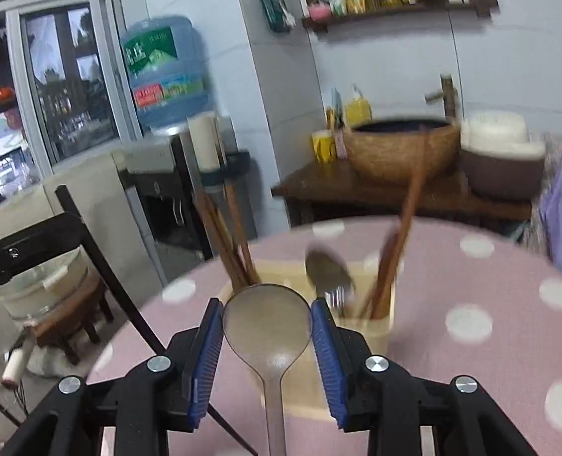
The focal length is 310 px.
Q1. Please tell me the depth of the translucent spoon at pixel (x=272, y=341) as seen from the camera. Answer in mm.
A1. 115

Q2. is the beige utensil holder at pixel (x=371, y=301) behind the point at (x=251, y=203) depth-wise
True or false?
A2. False.

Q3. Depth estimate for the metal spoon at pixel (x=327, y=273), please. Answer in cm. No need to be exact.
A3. 26

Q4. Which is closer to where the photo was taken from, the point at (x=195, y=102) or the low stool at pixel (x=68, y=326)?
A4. low stool at pixel (x=68, y=326)

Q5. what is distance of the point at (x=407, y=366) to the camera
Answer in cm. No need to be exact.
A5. 31

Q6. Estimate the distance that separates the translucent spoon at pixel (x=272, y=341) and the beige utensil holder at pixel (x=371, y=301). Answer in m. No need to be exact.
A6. 0.15

